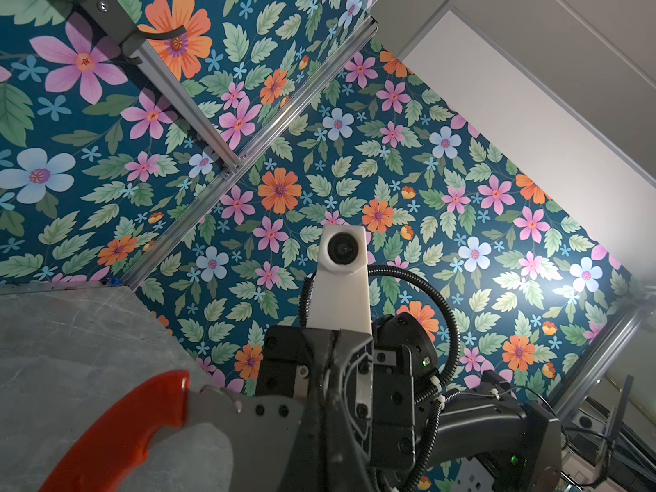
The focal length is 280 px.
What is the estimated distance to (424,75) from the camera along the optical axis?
840 mm

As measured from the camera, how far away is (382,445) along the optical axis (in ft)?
0.518

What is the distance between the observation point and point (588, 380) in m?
0.701

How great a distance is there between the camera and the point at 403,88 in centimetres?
79.4

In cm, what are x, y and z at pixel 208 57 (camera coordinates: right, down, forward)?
(-20.0, -29.4, 46.1)

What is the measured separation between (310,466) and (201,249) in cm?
76.2

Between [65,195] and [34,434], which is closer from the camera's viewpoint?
[34,434]

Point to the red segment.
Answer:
[119, 429]

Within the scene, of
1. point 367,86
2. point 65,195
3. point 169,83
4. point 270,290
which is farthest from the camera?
point 367,86

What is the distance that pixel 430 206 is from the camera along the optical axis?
76.0cm

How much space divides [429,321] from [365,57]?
28.42 inches

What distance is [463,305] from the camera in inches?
29.07

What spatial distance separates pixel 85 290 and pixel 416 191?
79.6 cm

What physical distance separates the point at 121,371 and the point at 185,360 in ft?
0.550

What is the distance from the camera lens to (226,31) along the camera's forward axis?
456 mm

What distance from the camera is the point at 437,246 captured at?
0.750 metres

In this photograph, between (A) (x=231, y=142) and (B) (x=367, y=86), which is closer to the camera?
(A) (x=231, y=142)

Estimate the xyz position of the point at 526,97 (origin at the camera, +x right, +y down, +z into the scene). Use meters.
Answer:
(0.590, -0.411, 0.826)
